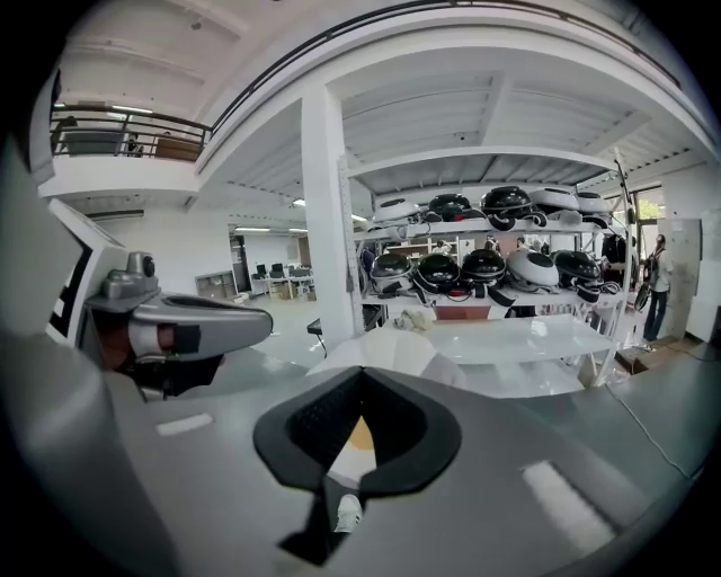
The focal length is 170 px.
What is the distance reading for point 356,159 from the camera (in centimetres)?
228.3

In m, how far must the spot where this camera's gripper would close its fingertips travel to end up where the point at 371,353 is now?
0.942

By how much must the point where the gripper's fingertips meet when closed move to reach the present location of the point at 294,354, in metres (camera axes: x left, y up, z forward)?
(0.986, -0.953, 2.173)

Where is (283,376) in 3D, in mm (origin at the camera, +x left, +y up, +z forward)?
(745, -859, 1398)

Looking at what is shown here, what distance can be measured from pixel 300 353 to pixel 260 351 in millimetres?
691

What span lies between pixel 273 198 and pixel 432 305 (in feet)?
12.814

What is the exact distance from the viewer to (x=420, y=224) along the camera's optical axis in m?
0.876

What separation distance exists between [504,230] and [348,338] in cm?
110.5

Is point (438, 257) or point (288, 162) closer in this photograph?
point (438, 257)

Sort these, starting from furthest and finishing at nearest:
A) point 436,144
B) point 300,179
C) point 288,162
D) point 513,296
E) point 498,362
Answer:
point 300,179
point 288,162
point 436,144
point 498,362
point 513,296

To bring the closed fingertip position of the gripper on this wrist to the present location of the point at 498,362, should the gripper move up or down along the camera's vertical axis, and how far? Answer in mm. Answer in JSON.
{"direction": "down", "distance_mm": 424}

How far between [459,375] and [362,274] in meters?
0.816

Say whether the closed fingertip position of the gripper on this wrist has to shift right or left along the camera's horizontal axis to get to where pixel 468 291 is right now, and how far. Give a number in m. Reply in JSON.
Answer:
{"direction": "right", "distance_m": 0.596}

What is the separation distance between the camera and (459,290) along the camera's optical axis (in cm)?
88.5

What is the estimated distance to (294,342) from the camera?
2.631 meters

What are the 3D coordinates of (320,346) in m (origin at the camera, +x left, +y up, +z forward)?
(0.650, -0.939, 2.483)

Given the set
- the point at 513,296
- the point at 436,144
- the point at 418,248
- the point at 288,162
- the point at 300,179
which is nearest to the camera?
the point at 513,296

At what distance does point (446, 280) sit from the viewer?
96.6cm

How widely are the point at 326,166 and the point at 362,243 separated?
56.9 cm

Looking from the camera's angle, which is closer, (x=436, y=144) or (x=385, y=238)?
(x=385, y=238)

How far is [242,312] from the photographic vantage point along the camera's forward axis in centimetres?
11.8

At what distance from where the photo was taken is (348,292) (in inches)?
44.50

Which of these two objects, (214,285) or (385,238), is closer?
(385,238)

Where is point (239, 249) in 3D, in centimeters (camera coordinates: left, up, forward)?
(350.2, 100.6, 416.8)

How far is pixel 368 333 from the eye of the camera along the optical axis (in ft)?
3.462

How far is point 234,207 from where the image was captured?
10.760ft

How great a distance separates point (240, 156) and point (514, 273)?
3.081 metres
